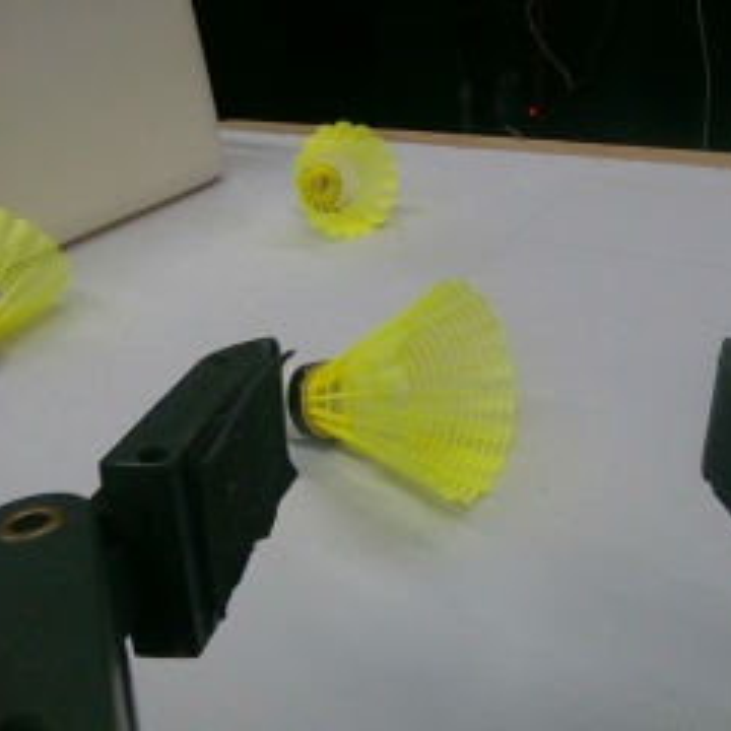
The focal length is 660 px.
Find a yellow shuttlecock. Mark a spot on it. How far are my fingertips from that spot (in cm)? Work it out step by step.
Where the fingertips would meet: at (495, 403), depth ≈ 11.2 cm
Yellow shuttlecock: at (409, 397), depth ≈ 20.6 cm
Forward = object depth − fingertip depth = 20.6 − 11.2 = 9.4 cm
Right of the fingertips ≈ -1.9 cm
Down from the fingertips ≈ 0.4 cm
Distance = √(forward² + right² + down²) = √(9.4² + (-1.9)² + 0.4²) = 9.6 cm
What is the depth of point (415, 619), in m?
0.166
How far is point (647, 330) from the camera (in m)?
0.271
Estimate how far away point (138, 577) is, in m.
0.070
